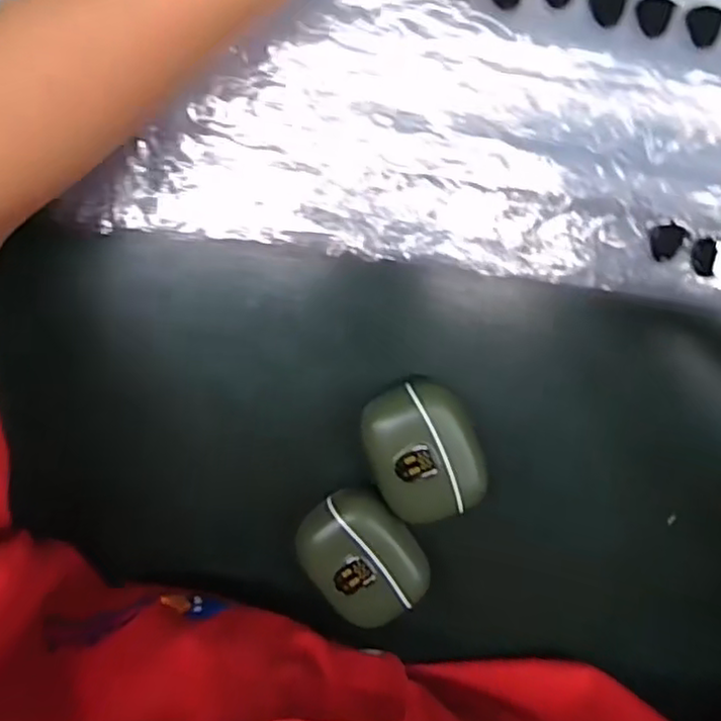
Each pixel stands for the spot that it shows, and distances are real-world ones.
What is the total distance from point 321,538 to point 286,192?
0.15m

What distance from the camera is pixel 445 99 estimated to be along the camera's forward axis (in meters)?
0.28

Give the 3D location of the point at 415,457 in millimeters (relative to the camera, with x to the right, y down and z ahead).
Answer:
(23, 41, 285)

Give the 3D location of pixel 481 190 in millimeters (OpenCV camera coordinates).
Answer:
(51, -72, 288)

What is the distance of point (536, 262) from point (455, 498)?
0.11 meters

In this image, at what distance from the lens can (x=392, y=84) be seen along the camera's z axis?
11.06 inches

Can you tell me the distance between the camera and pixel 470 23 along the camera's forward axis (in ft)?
0.89

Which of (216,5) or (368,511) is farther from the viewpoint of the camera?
(368,511)

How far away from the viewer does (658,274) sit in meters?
0.30

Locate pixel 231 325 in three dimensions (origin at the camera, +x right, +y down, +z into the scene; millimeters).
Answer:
(-57, -16, 302)

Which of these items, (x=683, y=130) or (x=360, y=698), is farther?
(x=683, y=130)

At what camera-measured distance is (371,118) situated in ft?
0.92

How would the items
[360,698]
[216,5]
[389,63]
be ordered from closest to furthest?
1. [216,5]
2. [360,698]
3. [389,63]

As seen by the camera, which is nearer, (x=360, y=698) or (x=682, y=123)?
(x=360, y=698)

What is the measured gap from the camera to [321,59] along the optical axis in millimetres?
277

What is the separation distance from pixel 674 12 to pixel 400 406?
0.639 feet

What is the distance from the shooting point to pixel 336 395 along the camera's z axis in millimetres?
308

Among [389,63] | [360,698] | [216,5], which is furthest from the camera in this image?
[389,63]

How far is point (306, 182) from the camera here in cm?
28.6

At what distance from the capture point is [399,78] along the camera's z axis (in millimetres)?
280

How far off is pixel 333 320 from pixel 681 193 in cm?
15.7

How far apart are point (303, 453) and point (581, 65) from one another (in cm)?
20.2

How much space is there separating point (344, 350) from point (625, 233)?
131 millimetres
